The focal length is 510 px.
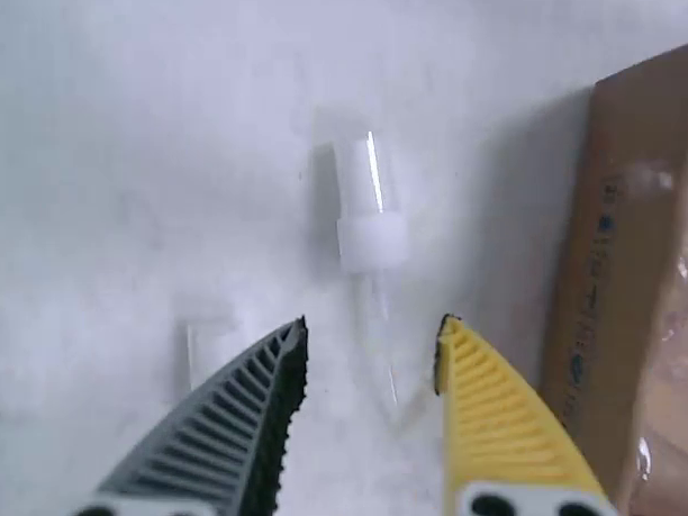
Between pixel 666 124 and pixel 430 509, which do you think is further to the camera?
pixel 430 509

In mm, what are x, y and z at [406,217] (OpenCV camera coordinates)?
(21, -14, 170)

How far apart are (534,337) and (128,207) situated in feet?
0.470

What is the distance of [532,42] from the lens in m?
0.169

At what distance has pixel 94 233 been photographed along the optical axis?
0.165 meters

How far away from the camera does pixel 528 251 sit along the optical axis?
0.174 m

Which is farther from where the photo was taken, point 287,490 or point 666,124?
point 287,490

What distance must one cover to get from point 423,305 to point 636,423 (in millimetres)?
70

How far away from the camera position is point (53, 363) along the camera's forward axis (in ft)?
0.549

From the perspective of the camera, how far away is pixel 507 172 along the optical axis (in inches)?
6.74

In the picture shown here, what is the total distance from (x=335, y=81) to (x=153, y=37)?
0.194 feet

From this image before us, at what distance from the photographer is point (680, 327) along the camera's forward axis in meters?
0.177

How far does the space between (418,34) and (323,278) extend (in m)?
0.086

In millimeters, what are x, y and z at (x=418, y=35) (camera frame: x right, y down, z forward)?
(24, -73, 166)

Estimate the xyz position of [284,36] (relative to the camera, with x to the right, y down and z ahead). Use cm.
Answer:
(-1.9, -7.1, 16.4)

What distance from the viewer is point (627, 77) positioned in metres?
0.150

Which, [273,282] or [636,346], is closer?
[636,346]

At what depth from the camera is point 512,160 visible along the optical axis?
171mm

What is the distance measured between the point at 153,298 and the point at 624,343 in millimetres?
141

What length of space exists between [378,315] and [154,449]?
9.7 centimetres

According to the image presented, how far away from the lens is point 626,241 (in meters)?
0.138
